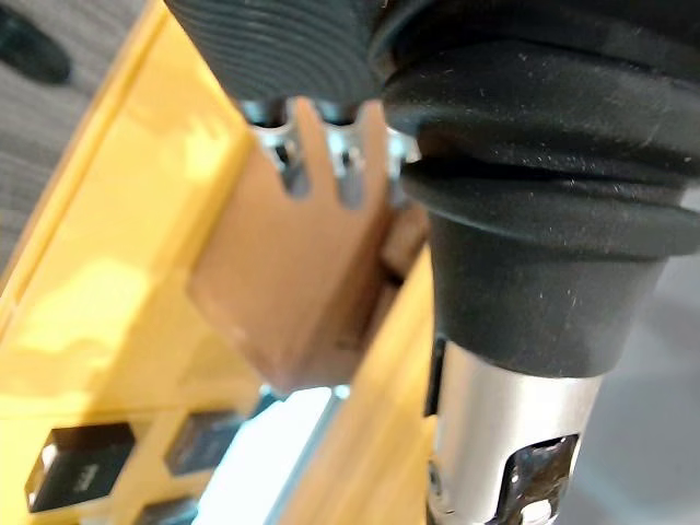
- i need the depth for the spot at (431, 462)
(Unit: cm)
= 7.9
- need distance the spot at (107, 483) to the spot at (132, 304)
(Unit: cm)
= 35.9
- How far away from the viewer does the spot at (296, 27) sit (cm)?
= 6.7
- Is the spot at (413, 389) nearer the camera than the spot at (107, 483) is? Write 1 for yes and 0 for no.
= 1
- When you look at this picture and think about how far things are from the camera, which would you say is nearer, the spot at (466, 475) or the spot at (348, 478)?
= spot at (466, 475)
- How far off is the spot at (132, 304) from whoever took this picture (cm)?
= 52.9
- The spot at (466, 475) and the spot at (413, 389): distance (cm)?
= 6.7
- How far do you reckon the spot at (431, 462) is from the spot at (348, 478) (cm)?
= 7.8
